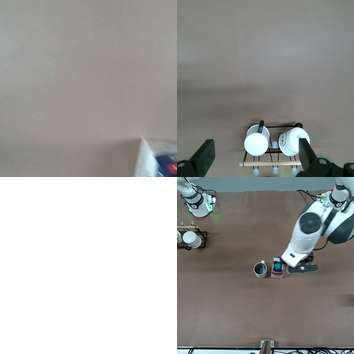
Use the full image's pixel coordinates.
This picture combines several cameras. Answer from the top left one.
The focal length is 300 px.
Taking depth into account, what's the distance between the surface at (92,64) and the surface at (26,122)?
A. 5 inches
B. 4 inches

A. 5 inches

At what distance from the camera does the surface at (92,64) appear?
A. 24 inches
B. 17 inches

B. 17 inches

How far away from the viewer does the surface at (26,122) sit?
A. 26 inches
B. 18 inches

B. 18 inches

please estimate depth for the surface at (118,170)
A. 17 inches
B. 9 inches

A. 17 inches

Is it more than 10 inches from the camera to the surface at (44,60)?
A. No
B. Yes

B. Yes

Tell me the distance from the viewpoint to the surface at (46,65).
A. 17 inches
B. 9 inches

A. 17 inches

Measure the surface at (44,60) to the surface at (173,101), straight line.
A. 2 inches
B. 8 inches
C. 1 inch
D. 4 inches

B. 8 inches

